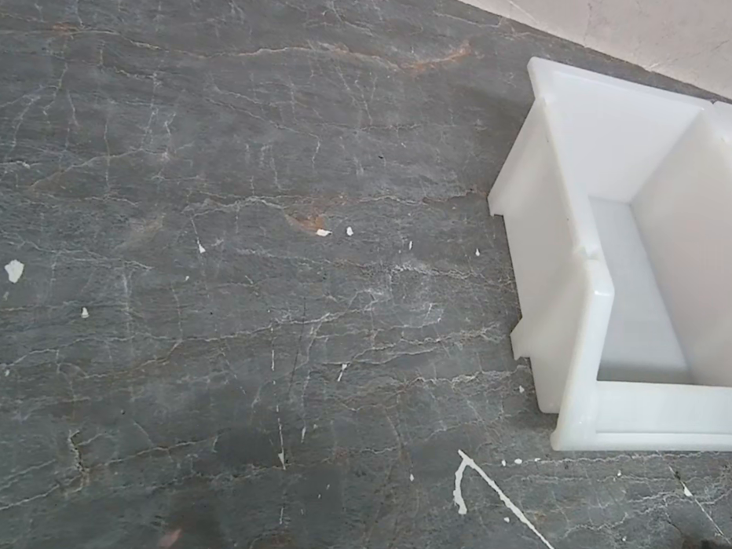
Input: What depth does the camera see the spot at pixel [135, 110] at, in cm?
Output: 31.0
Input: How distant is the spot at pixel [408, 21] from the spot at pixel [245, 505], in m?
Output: 0.345
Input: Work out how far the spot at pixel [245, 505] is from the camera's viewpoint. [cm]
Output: 20.6
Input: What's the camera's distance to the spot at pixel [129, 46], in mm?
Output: 337
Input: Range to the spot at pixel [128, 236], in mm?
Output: 264
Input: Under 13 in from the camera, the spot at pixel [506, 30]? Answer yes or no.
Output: No
